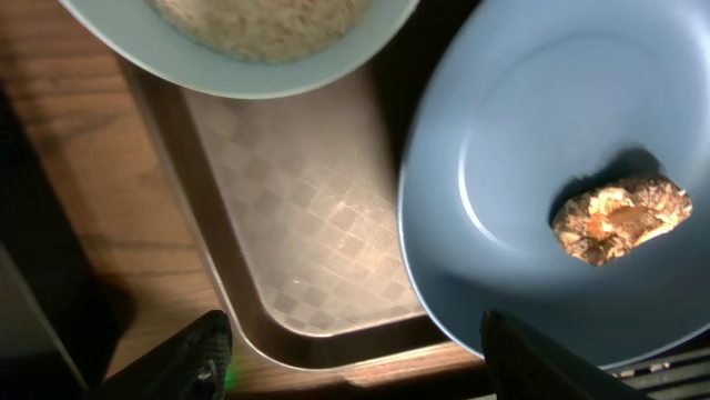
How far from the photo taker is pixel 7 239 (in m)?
0.134

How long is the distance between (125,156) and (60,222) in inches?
1.77

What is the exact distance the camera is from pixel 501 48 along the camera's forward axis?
0.156 m

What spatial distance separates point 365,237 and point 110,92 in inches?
5.29

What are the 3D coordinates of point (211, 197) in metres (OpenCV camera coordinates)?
(-0.070, -0.002, 0.172)

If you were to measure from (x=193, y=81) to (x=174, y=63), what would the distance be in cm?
1.3

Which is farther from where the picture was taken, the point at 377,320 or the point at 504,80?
the point at 377,320

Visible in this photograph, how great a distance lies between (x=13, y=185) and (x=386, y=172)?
0.159 m

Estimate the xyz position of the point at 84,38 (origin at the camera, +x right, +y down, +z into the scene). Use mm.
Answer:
(-111, -66, 145)

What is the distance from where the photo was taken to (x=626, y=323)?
0.631 ft

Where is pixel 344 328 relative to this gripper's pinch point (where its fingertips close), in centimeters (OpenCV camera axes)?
(-0.7, 4.3, 12.0)

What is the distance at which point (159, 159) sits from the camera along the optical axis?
0.155 meters

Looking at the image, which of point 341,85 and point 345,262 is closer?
point 341,85

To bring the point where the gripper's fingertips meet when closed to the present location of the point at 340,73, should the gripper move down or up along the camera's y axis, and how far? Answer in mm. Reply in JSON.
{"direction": "up", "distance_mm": 74}

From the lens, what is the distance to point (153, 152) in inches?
6.51

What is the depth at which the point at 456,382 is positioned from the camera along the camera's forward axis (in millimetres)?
245

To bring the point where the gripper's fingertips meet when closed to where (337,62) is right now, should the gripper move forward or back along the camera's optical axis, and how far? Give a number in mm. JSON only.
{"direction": "forward", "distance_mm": 26}

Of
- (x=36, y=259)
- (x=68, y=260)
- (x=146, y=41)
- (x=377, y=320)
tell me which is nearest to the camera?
(x=146, y=41)

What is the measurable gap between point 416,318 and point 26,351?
188 mm

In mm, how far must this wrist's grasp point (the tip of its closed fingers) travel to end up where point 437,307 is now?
76

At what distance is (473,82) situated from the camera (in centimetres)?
16.5

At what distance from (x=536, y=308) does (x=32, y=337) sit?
24.0 centimetres

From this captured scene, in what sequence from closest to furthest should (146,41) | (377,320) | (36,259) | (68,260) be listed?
(146,41)
(36,259)
(68,260)
(377,320)

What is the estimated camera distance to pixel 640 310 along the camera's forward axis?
0.192 m

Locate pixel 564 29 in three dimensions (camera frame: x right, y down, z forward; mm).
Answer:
(91, -75, 157)

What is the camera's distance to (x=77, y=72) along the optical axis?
0.489ft
